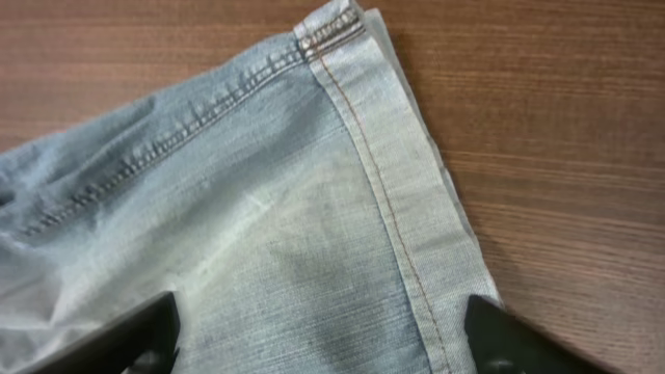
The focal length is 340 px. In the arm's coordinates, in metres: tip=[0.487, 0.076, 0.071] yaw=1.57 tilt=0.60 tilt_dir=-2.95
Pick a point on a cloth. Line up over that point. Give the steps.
Cloth: pixel (250, 193)
Going straight down, the gripper lands at: (349, 278)
Gap right in the picture ≈ -0.055 m
Gap up in the picture ≈ 0.044 m
Picture right, in the arm's axes = (cos(yaw), sin(yaw)) = (cos(1.57), sin(1.57)) = (0.001, 1.000)
Picture up, in the arm's axes = (-sin(yaw), cos(yaw)) = (-1.000, 0.001)
Move = gap right × picture right + gap up × picture up = -0.055 × (0.001, 1.000) + 0.044 × (-1.000, 0.001) = (-0.044, -0.055) m
New position = tip + move = (0.487, 0.076) + (-0.044, -0.055) = (0.443, 0.021) m
Distance to move = √((-0.044)² + (-0.055)²) = 0.070 m
Lined up already (within 0.02 m)? 0.070 ≥ 0.02, so no
